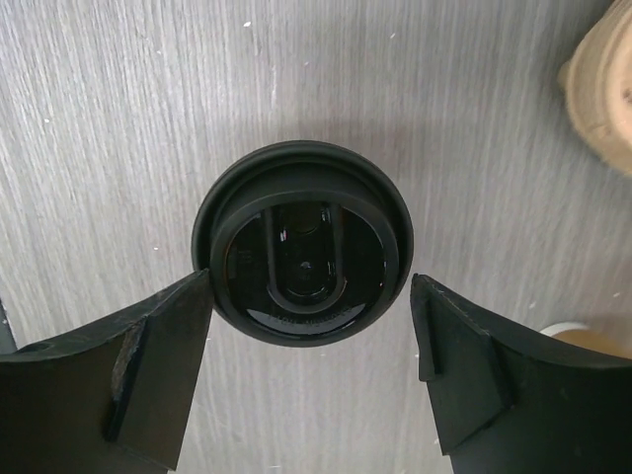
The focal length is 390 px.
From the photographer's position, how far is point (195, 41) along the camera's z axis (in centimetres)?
20.5

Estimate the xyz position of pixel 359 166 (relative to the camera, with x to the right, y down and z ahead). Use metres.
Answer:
(0.016, -0.026, 0.145)

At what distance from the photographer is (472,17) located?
0.208 m

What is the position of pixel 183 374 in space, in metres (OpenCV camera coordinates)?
(-0.041, 0.042, 0.117)

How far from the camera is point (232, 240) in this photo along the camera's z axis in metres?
0.140

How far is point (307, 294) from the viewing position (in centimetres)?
15.1

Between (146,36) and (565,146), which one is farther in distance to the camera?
(565,146)

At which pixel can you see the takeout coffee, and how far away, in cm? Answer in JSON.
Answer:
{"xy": [296, 257], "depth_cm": 14.7}

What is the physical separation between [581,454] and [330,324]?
104 millimetres

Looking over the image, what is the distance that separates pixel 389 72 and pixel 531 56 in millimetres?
82

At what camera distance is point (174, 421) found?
4.35 inches

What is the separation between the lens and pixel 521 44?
0.215 m

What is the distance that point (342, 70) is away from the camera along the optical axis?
21.5 cm

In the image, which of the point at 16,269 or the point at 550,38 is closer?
the point at 550,38

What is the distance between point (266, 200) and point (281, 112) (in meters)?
0.107

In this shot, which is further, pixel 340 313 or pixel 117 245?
pixel 117 245

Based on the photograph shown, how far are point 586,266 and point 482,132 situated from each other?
130 millimetres

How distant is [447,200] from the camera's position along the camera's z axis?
0.247 metres
